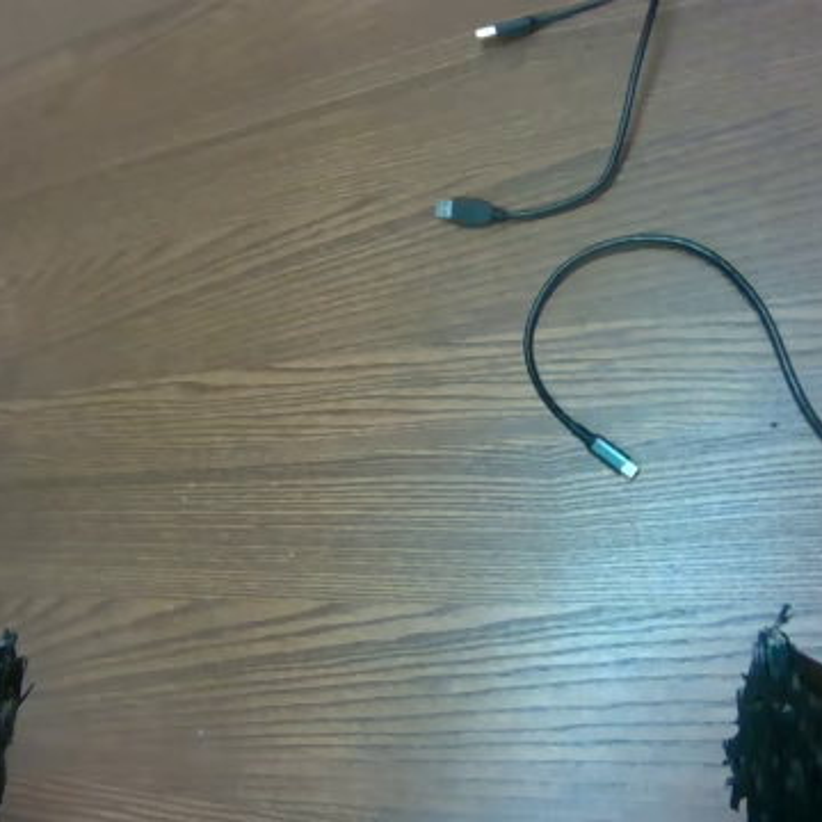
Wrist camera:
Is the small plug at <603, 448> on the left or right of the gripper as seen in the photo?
Right
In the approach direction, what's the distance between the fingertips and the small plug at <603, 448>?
296 millimetres
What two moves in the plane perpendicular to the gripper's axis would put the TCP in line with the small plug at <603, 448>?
119 millimetres to the right; 121 millimetres down
